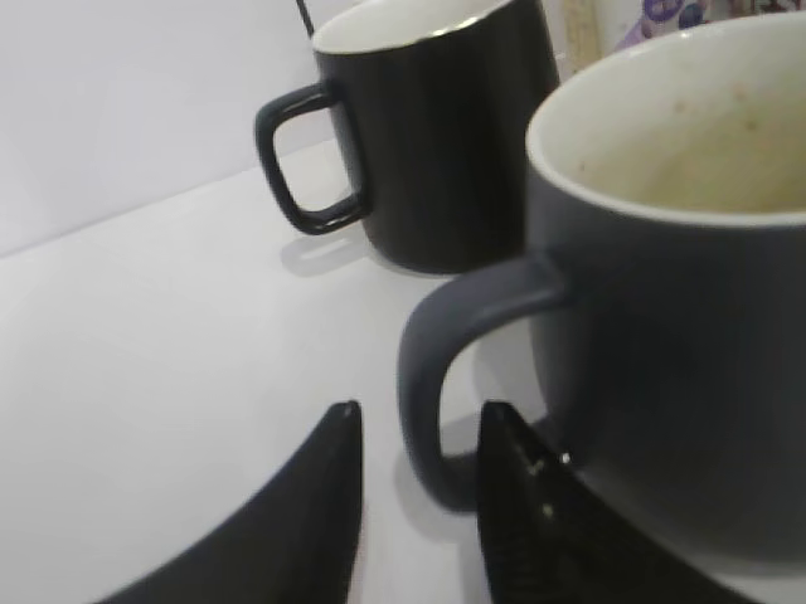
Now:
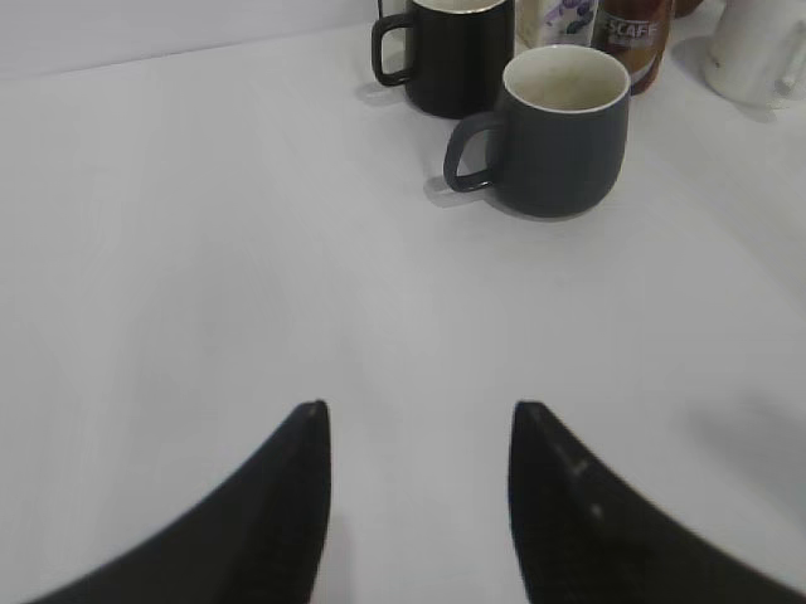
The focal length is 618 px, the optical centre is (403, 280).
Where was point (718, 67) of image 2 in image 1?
out of view
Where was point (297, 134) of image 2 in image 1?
[156, 360]
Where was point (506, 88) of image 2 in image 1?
[548, 177]
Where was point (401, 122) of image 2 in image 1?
[358, 299]
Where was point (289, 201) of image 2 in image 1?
[68, 559]
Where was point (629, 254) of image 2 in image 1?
out of view
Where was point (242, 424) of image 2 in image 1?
out of view
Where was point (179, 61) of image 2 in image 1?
[34, 257]
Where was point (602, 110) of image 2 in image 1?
out of view
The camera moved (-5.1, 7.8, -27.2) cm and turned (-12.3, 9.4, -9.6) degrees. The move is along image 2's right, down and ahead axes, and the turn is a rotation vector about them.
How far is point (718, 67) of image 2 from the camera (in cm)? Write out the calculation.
Same point in image 1: out of view, so can't triangulate
Estimated depth ≈ 50.0 cm
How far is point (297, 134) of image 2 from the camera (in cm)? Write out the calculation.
Same point in image 1: (156, 360)
Lens distortion: small
Corrected for the turn = (156, 360) rotated by (12.3, -9.4, 9.6) degrees = (29, 173)
Shift in x = 29 - 297 = -268 px
Pixels from centre = 29 - 403 = -374 px
Depth = (focal length · move right - pixels from centre · move ahead) / shift = (618 · (-5.1) - (-374) · (-27.2)) / (-268) = (-3151.8 - 10172.8) / (-268) = -13324.6 / (-268) = 49.7 cm
